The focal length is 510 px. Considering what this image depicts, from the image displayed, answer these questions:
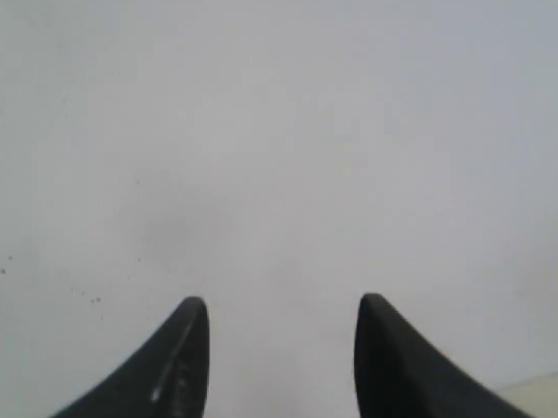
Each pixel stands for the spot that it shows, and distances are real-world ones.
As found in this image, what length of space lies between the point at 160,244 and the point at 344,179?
25.4cm

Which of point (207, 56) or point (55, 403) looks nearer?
point (207, 56)

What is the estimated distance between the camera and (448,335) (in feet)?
2.15

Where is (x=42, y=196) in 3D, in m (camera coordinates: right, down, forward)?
(-0.301, -0.017, 0.655)

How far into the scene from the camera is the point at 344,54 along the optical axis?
0.53 m

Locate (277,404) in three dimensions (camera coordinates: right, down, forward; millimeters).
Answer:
(-2, 279, 738)

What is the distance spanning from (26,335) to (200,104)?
1.463 feet

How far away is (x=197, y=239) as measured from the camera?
0.65m

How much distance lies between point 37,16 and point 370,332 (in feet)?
1.93

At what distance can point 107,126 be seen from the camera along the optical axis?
604 mm

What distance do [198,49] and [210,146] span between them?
11.0cm

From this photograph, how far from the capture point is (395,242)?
0.61 metres

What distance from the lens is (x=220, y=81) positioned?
565 mm

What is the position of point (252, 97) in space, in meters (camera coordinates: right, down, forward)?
(-0.029, -0.125, 0.566)

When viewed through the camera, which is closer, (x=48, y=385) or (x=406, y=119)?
(x=406, y=119)

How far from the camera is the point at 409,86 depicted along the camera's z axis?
1.760ft

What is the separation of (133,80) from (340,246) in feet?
1.02

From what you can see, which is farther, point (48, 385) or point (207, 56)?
point (48, 385)

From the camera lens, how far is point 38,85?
593mm

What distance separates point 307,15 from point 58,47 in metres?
0.28

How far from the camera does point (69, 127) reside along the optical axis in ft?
2.00
